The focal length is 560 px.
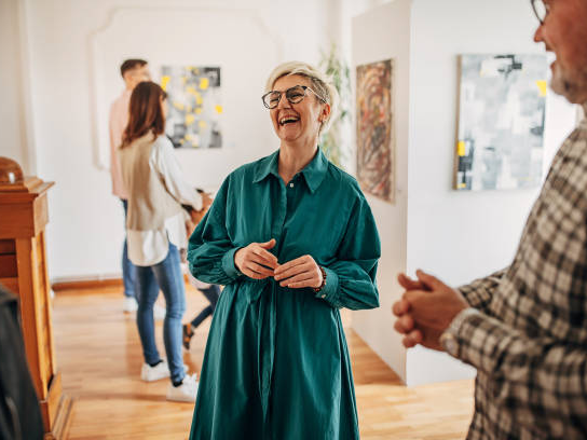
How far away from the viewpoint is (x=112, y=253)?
5.54 meters

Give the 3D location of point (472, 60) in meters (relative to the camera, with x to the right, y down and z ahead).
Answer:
(1.00, -0.89, 3.15)

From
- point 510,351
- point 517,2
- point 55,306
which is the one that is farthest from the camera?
point 55,306

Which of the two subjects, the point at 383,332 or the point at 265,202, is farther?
the point at 383,332

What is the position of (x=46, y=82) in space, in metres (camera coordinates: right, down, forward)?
(-2.27, -1.27, 5.15)

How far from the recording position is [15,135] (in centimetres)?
508

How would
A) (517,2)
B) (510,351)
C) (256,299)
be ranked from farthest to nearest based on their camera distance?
1. (517,2)
2. (256,299)
3. (510,351)

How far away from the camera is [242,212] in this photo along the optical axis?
1.90 meters

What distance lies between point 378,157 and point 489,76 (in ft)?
2.65

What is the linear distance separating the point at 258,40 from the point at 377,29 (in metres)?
2.33

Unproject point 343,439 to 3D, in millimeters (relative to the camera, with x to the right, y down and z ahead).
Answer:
(167, 731, 1870)

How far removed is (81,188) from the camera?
5.35 metres

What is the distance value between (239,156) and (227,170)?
19 cm

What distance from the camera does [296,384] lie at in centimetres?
175

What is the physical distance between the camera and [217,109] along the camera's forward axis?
559cm

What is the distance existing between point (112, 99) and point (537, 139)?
380 cm

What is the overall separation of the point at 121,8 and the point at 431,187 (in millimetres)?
3599

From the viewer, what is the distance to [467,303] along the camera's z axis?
1.13 metres

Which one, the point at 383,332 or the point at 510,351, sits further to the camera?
the point at 383,332

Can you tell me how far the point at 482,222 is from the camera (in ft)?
11.1

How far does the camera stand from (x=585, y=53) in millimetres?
960

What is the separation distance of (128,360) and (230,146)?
255 centimetres

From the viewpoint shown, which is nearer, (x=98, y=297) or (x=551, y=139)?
(x=551, y=139)
